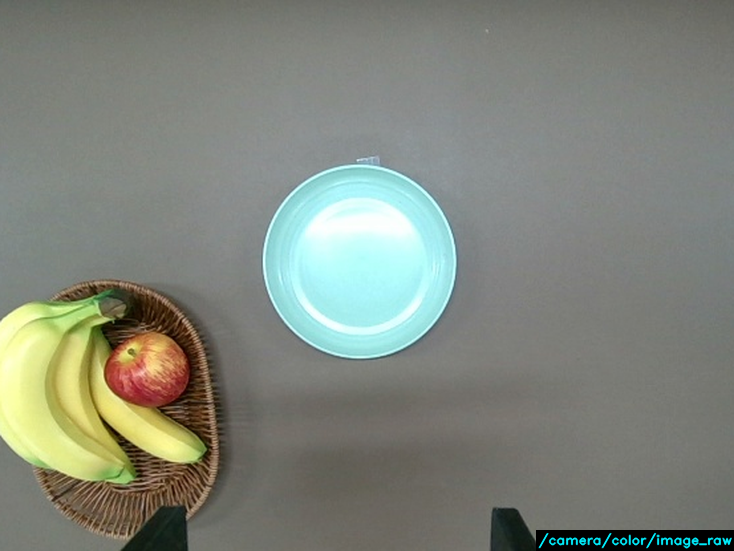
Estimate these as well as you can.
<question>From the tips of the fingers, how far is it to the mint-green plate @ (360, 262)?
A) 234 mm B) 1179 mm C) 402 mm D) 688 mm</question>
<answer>C</answer>
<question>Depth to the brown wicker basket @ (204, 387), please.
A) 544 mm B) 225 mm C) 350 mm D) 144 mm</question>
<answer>A</answer>
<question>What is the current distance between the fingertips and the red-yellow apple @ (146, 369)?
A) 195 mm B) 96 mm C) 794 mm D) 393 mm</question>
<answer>D</answer>
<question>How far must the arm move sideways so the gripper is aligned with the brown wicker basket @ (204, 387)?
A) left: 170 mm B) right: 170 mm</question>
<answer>A</answer>
